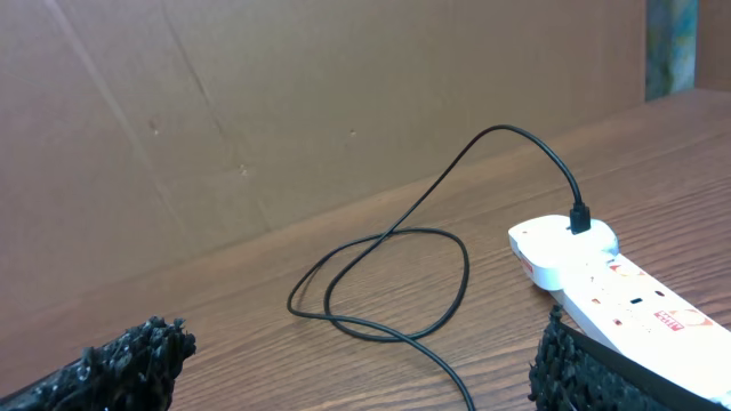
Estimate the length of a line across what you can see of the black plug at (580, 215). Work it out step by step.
Physical size ≈ 2.3 cm
Opposite edges: (580, 203), (580, 232)
Size in pixels = 232 − 203 = 29 px
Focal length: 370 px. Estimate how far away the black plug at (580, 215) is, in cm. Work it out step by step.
Distance from the camera = focal length × physical size / size in pixels = 370 × 2.3 / 29 = 29.3 cm
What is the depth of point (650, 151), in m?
0.471
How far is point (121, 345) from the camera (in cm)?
7.4
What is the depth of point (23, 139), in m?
0.576
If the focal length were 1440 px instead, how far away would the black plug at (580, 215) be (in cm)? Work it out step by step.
Distance from the camera = focal length × physical size / size in pixels = 1440 × 2.3 / 29 = 114.2 cm
